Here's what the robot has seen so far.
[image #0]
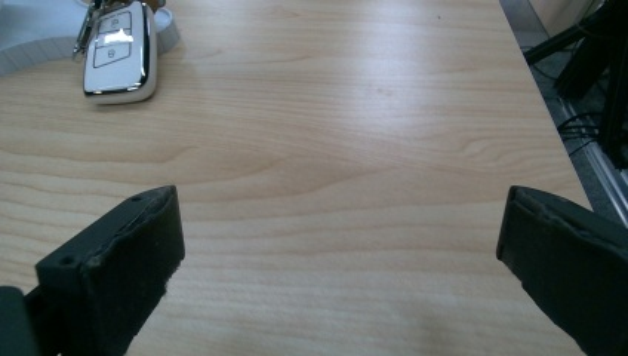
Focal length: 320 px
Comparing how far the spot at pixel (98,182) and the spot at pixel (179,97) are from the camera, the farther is the spot at pixel (179,97).
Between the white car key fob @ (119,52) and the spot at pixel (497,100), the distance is 23.0 centimeters.
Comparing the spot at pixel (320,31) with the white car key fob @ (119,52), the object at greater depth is the spot at pixel (320,31).
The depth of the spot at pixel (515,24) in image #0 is 149.6 centimeters.
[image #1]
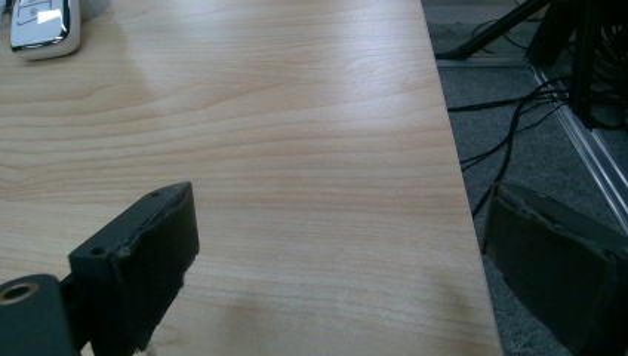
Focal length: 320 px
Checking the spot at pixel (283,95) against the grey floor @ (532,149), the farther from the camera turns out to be the grey floor @ (532,149).
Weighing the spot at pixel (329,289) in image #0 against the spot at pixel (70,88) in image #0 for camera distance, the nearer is the spot at pixel (329,289) in image #0.
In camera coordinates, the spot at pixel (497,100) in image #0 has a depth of 19.3 centimeters.
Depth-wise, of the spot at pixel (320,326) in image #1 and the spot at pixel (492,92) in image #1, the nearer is the spot at pixel (320,326) in image #1.
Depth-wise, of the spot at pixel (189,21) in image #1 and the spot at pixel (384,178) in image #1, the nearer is the spot at pixel (384,178) in image #1.
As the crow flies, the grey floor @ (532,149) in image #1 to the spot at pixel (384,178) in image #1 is 103.1 centimeters.
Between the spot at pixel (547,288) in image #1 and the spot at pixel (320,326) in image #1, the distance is 6.4 centimeters.
